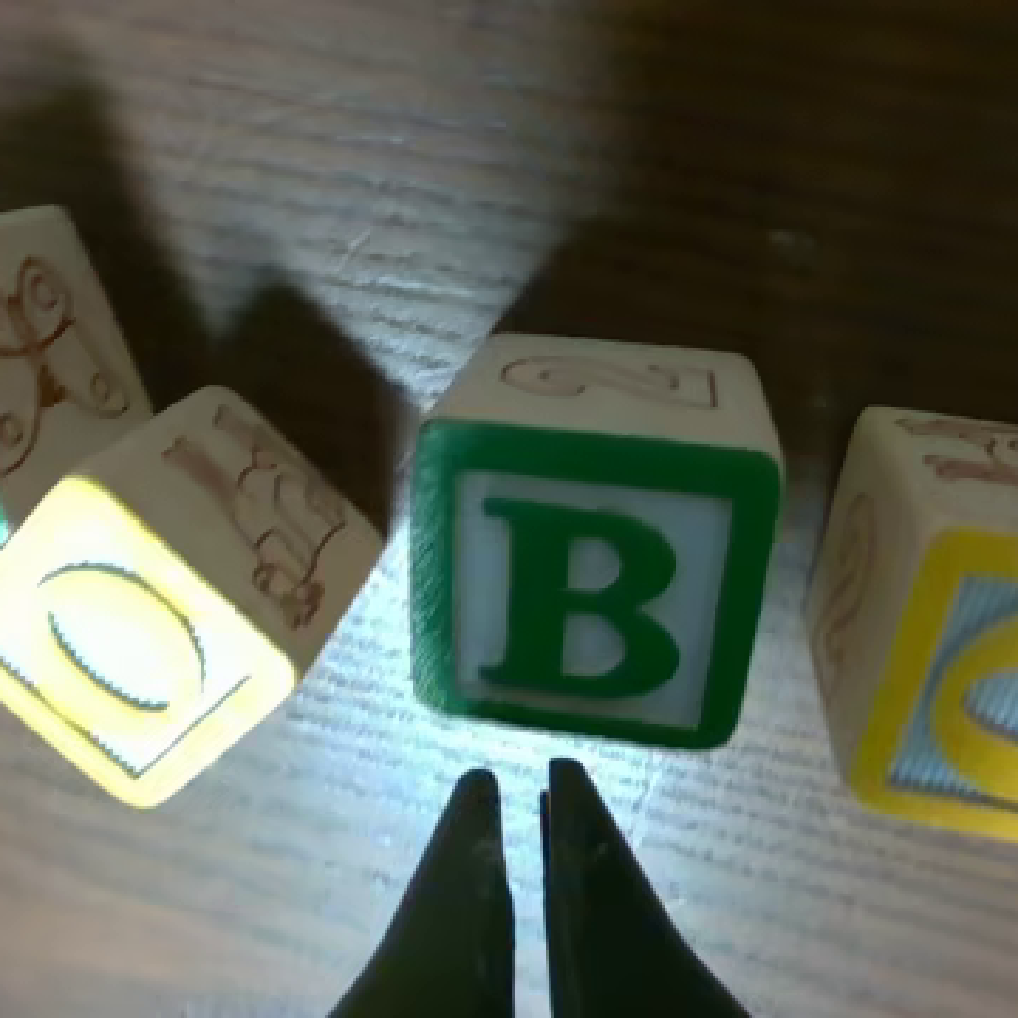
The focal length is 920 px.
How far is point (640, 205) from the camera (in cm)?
9.4
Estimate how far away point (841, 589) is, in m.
0.094
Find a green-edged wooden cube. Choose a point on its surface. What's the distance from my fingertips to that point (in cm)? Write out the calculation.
Where the fingertips would meet: at (496, 842), depth ≈ 9.5 cm
Green-edged wooden cube: at (598, 476), depth ≈ 7.3 cm
Forward = object depth − fingertip depth = 7.3 − 9.5 = -2.2 cm
Right of the fingertips ≈ 0.8 cm
Down from the fingertips ≈ -3.7 cm
Total distance = √(forward² + right² + down²) = √((-2.2)² + 0.8² + (-3.7)²) = 4.4 cm
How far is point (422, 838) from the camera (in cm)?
13.4
